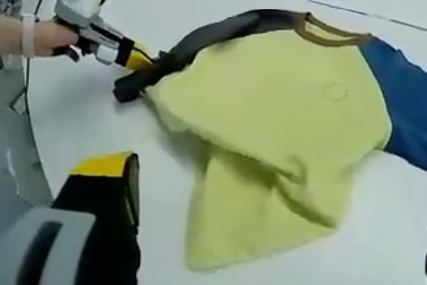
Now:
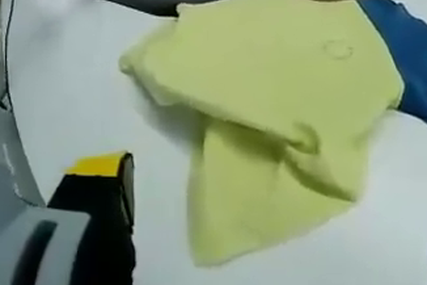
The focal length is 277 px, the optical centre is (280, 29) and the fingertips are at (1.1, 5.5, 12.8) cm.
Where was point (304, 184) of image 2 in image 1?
[291, 209]
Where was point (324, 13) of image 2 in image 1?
[326, 58]
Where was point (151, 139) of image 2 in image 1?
[161, 159]
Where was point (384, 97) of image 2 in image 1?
[372, 138]
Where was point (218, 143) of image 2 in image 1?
[219, 167]
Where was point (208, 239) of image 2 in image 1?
[204, 248]
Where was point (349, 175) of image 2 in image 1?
[331, 204]
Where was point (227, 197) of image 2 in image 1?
[223, 214]
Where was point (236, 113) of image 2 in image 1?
[236, 144]
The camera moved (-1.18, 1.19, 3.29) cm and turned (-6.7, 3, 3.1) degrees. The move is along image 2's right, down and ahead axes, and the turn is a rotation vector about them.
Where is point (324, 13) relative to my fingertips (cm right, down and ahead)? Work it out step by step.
In image 1: (326, 58)
Lens distortion: small
Corrected for the turn = (326, 58) rotated by (6.7, -3, -3.1) degrees = (312, 23)
Disparity in x = 312 - 324 = -12 px
Pixels from centre = 312 - 280 = 32 px
Depth = (focal length × move right - pixels from centre × move ahead) / disparity = (277 × (-1.18) - 32 × 3.29) / (-12) = (-326.86 - 105.28) / (-12) = -432.14 / (-12) = 36.0 cm
Right of the camera = (x - centre x) × depth / focal length = (324 - 280) × 36.0 / 277 = 5.7 cm
Down from the camera = (y - centre y) × depth / focal length = (13 - 29) × 36.0 / 277 = -2.1 cm
Offset = (right, down, depth) - fingertips = (5.7, -2.1, 36.0) - (1.1, 5.5, 12.8) = (4.6, -7.6, 23.2) cm
Between the fingers? no
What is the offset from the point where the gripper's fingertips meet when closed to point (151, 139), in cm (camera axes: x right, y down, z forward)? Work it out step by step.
In image 1: (161, 159)
Lens distortion: too large to triangulate
Depth by eye ≈ 23.1 cm
Right of the camera ≈ -12.4 cm
Down from the camera ≈ 10.6 cm
Offset = (right, down, depth) - fingertips = (-12.4, 10.6, 23.1) - (1.1, 5.5, 12.8) = (-13.5, 5.1, 10.3) cm
Between the fingers? no
